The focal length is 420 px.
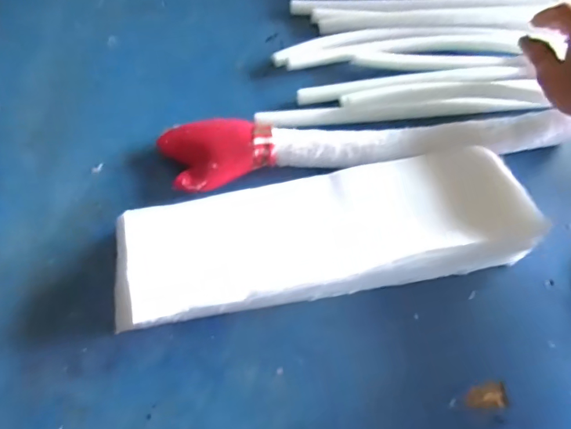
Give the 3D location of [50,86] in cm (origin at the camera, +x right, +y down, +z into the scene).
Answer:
(-24.9, -13.6, 44.8)

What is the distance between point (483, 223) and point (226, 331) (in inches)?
8.67

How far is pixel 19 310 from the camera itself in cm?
34.6

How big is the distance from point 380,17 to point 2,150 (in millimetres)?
418

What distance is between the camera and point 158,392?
0.322m

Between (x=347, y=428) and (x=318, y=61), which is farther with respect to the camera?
(x=318, y=61)

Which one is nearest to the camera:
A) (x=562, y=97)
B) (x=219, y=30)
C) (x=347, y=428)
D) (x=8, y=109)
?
(x=347, y=428)

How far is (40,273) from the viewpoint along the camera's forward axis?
0.358 metres

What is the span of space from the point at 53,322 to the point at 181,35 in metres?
0.329

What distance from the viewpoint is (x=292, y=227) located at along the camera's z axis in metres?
0.345

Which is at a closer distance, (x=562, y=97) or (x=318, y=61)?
(x=562, y=97)

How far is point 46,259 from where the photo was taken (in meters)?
0.363

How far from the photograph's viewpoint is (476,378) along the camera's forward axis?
321mm

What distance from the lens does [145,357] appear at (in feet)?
1.090

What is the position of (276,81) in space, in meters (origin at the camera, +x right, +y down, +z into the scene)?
(-0.010, -0.141, 0.450)

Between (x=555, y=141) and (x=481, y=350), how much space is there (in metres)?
0.207

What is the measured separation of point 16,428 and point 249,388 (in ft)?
0.567

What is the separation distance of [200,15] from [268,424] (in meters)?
0.436

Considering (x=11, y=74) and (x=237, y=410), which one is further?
(x=11, y=74)

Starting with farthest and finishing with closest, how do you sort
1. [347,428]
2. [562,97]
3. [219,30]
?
[219,30], [562,97], [347,428]

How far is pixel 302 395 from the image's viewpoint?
319mm

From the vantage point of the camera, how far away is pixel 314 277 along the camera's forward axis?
321 millimetres

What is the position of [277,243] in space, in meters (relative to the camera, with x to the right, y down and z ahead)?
(-0.007, 0.023, 0.339)
